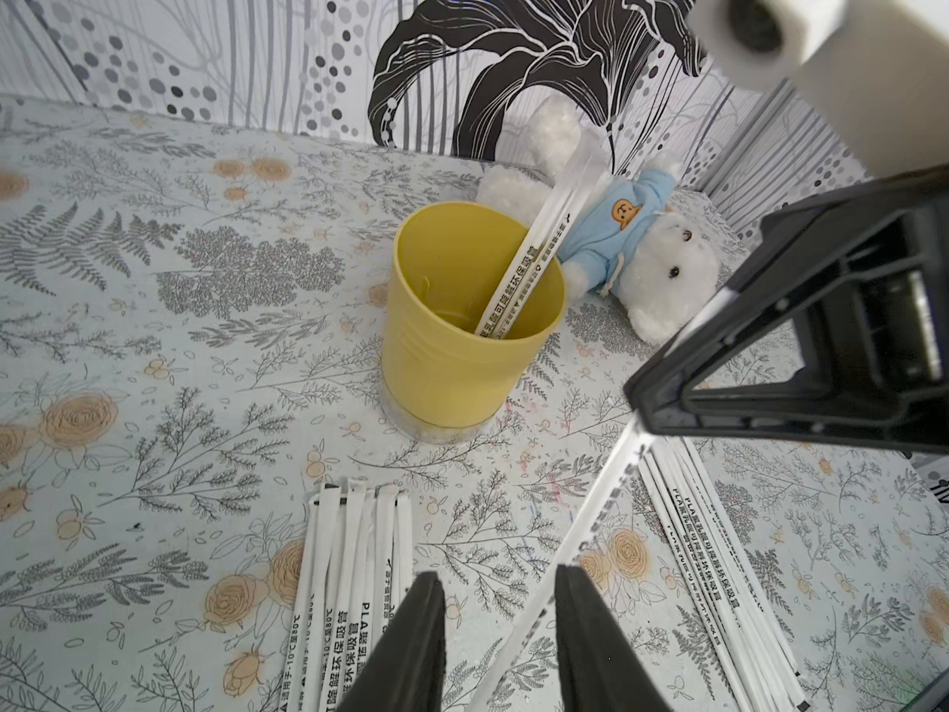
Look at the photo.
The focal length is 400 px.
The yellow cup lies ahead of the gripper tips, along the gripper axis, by 14 centimeters.
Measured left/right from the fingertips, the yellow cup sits 2 centimeters left.
